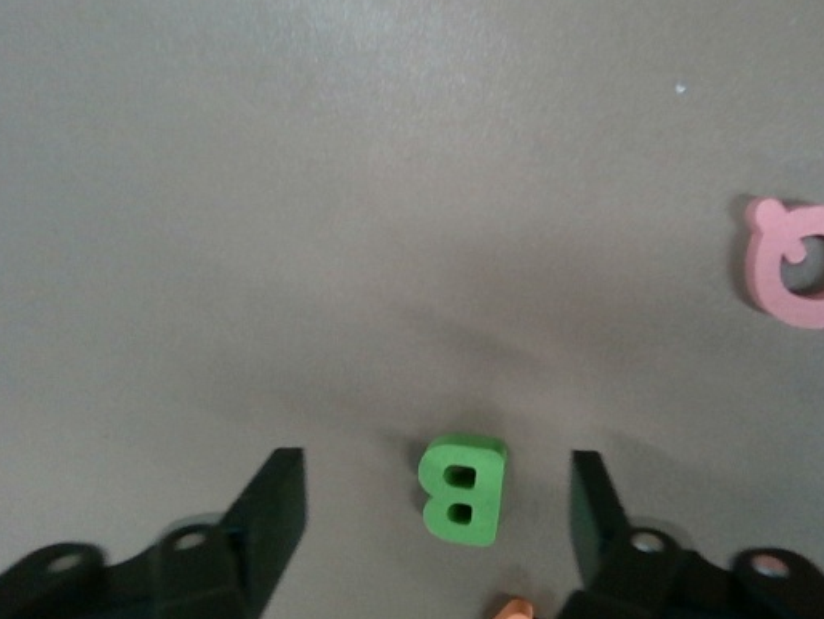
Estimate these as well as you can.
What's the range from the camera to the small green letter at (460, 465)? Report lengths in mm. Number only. 189
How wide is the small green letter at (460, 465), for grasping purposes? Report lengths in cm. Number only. 2.4
